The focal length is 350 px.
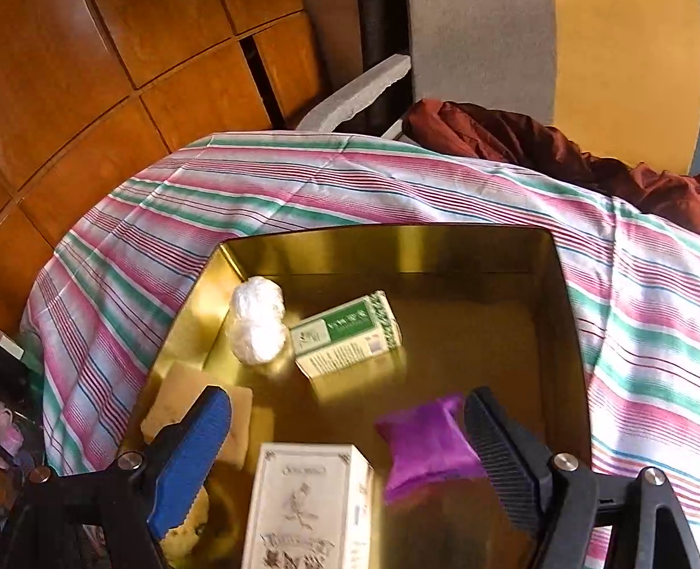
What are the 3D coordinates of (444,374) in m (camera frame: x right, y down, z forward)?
(0.063, 0.061, 0.223)

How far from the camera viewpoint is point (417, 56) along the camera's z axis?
2.477ft

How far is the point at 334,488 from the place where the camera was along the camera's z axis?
141 millimetres

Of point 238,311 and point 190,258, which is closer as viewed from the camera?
point 238,311

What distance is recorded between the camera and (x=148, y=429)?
7.07 inches

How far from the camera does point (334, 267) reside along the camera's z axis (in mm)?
298

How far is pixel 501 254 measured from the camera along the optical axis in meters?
0.24

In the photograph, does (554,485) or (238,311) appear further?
(238,311)

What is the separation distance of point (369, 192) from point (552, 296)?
22.8 centimetres

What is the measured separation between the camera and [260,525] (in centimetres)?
13.3

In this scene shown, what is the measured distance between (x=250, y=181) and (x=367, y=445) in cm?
38.7

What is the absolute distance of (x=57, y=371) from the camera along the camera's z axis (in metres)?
0.32

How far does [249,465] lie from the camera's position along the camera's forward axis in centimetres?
21.0

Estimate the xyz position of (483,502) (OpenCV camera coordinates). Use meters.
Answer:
(0.078, 0.126, 0.162)

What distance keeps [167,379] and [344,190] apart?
27.4 centimetres

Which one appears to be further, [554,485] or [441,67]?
[441,67]

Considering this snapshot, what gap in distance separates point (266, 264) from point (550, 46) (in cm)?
77.0
